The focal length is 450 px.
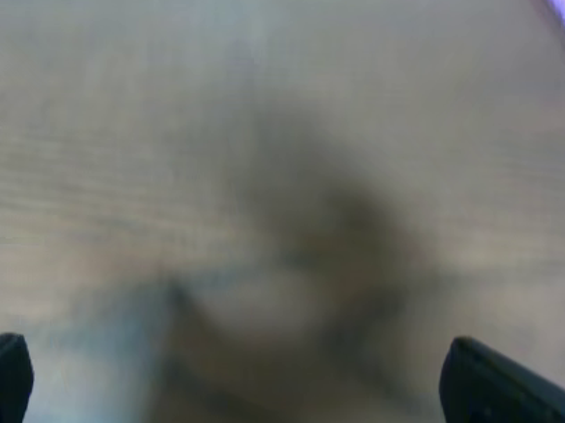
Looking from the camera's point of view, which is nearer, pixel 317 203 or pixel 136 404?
pixel 136 404

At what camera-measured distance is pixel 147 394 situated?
0.560 ft

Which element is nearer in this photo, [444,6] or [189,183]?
[189,183]

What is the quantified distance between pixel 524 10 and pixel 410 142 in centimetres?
12.3

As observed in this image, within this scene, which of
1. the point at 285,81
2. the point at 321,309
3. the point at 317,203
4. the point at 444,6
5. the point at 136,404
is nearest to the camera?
the point at 136,404

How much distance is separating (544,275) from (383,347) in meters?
0.079

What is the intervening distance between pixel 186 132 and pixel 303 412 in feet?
0.450

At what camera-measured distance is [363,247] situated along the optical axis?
0.205 meters

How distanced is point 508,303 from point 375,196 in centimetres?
7.0

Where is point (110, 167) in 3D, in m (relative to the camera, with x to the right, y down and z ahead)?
(-0.084, -0.022, 0.210)

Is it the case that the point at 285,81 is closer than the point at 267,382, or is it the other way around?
the point at 267,382

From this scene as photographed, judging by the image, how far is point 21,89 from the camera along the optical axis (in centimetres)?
22.5

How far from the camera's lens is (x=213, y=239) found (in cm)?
20.0

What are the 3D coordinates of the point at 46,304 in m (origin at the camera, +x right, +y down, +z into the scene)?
(-0.099, 0.039, 0.181)

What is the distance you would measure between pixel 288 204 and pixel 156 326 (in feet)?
0.260

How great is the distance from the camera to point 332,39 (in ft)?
0.839

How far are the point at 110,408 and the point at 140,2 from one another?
0.727 feet

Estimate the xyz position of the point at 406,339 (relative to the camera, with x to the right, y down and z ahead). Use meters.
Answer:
(0.049, 0.051, 0.189)

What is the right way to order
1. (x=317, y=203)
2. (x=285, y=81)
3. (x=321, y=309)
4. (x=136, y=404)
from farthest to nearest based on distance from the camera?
(x=285, y=81) > (x=317, y=203) > (x=321, y=309) > (x=136, y=404)

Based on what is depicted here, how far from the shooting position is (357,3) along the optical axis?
10.62 inches

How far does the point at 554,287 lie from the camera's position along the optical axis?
0.671 feet

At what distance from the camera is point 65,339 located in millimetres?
176

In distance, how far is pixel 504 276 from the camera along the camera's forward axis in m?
0.205
